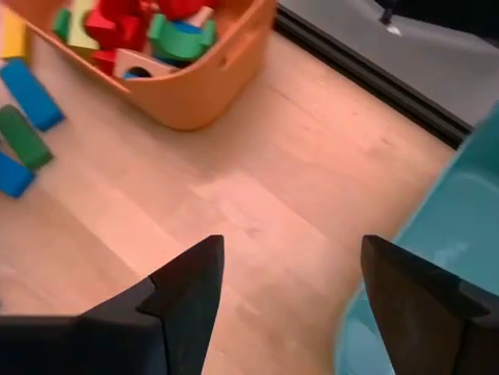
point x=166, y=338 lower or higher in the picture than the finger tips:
Lower.
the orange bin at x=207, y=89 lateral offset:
Left by 0.056 m.
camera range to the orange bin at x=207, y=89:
0.281 m.
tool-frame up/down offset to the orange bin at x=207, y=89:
Up by 0.035 m.
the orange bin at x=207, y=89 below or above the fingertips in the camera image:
Above.
